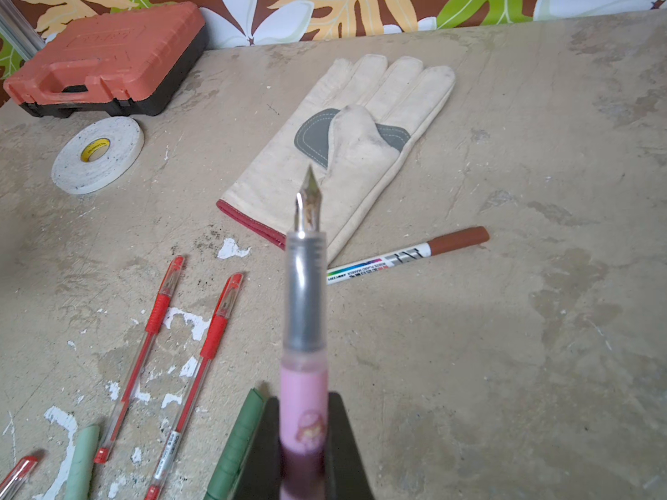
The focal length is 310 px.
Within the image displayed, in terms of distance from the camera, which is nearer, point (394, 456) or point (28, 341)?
point (394, 456)

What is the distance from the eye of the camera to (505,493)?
175 millimetres

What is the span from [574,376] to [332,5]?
0.465 meters

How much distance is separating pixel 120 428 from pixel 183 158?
257mm

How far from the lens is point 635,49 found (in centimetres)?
32.9

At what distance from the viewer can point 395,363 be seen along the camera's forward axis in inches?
8.29

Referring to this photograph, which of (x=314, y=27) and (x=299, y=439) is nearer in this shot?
(x=299, y=439)

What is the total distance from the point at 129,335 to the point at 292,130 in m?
0.238

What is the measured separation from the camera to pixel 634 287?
0.220 m

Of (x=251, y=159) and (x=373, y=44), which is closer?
(x=251, y=159)

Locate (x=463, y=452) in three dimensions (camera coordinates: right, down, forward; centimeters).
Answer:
(7.0, 10.5, 18.5)

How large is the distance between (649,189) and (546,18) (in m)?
0.268

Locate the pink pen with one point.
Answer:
[304, 301]

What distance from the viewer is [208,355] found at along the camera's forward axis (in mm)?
216

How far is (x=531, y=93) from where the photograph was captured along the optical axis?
0.316 metres

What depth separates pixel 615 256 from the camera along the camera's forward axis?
0.759 ft

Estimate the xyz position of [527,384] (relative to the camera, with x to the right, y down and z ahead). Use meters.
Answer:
(0.111, 0.073, 0.198)

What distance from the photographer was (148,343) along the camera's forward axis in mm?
228
